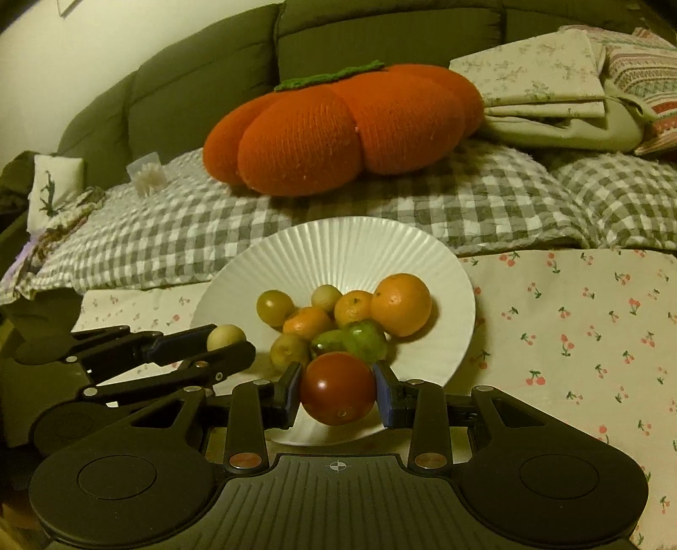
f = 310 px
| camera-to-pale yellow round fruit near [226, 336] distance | 18.8 cm. |
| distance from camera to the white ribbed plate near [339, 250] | 28.0 cm. |
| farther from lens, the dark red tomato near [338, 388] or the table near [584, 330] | The table. |
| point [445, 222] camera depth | 27.0 cm. |
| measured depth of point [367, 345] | 18.5 cm. |
